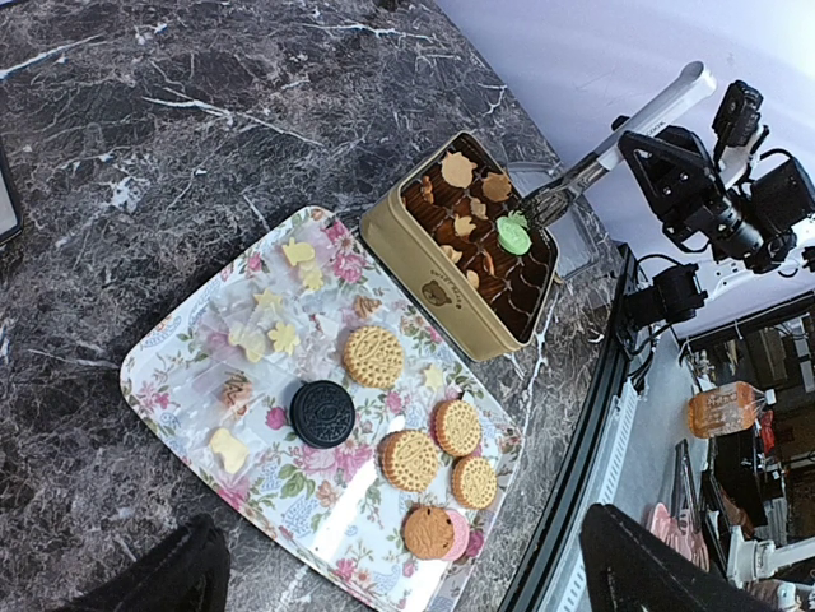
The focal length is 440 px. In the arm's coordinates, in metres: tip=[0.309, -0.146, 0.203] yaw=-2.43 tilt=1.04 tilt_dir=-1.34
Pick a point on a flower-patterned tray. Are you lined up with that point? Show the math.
Flower-patterned tray: at (326, 504)
Where the gripper would land if lowered straight down: (211, 509)
Offset right in the picture ≈ 0.079 m
Offset up in the picture ≈ 0.009 m
Picture right, in the arm's axes = (cos(yaw), sin(yaw)) = (cos(-2.43), sin(-2.43)) = (-0.757, -0.653)
Picture up, in the arm's axes = (-sin(yaw), cos(yaw)) = (0.653, -0.757)
Move = offset right × picture right + offset up × picture up = 0.079 × (-0.757, -0.653) + 0.009 × (0.653, -0.757) = (-0.054, -0.058) m
Goal = tip + move = (0.309, -0.146) + (-0.054, -0.058) = (0.255, -0.204) m
Length of the move = √((-0.054)² + (-0.058)²) = 0.079 m
Lined up (within 0.02 m)? 0.079 ≥ 0.02, so no
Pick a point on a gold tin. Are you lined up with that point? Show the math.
Gold tin: at (490, 319)
Where the gripper would land if lowered straight down: (211, 509)
Offset right in the picture ≈ 0.201 m
Offset up in the picture ≈ 0.158 m
Picture right, in the arm's axes = (cos(yaw), sin(yaw)) = (cos(-2.43), sin(-2.43)) = (-0.757, -0.653)
Picture up, in the arm's axes = (-sin(yaw), cos(yaw)) = (0.653, -0.757)
Move = offset right × picture right + offset up × picture up = 0.201 × (-0.757, -0.653) + 0.158 × (0.653, -0.757) = (-0.049, -0.251) m
Goal = tip + move = (0.309, -0.146) + (-0.049, -0.251) = (0.260, -0.397) m
Length of the move = √((-0.049)² + (-0.251)²) = 0.256 m
Lined up (within 0.02 m)? 0.256 ≥ 0.02, so no
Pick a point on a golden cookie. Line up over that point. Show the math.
Golden cookie: at (474, 474)
Where the gripper would land if lowered straight down: (211, 509)
Offset right in the picture ≈ 0.211 m
Offset up in the picture ≈ 0.032 m
Picture right, in the arm's axes = (cos(yaw), sin(yaw)) = (cos(-2.43), sin(-2.43)) = (-0.757, -0.653)
Picture up, in the arm's axes = (-sin(yaw), cos(yaw)) = (0.653, -0.757)
Move = offset right × picture right + offset up × picture up = 0.211 × (-0.757, -0.653) + 0.032 × (0.653, -0.757) = (-0.139, -0.162) m
Goal = tip + move = (0.309, -0.146) + (-0.139, -0.162) = (0.170, -0.308) m
Length of the move = √((-0.139)² + (-0.162)²) = 0.213 m
Lined up before the move (within 0.02 m)? 0.213 ≥ 0.02, so no
